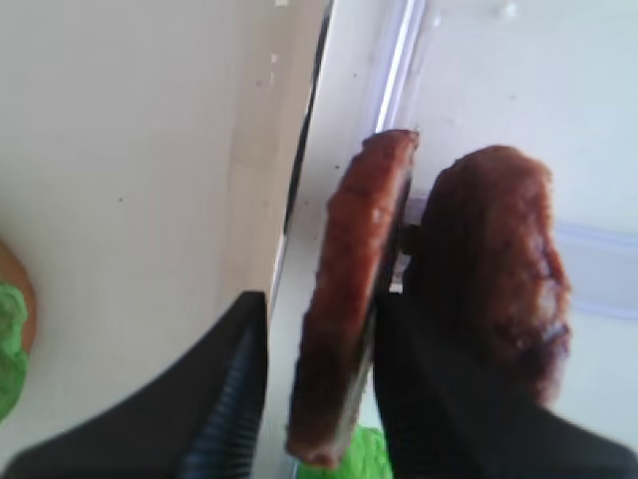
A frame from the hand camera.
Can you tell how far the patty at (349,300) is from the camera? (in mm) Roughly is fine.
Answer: Approx. 98 millimetres
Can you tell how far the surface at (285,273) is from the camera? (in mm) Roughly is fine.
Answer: Approx. 190 millimetres
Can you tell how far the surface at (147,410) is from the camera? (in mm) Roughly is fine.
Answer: Approx. 69 millimetres
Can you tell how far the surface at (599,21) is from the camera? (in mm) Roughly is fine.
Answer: Approx. 157 millimetres
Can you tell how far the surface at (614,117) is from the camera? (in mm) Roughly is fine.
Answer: Approx. 167 millimetres
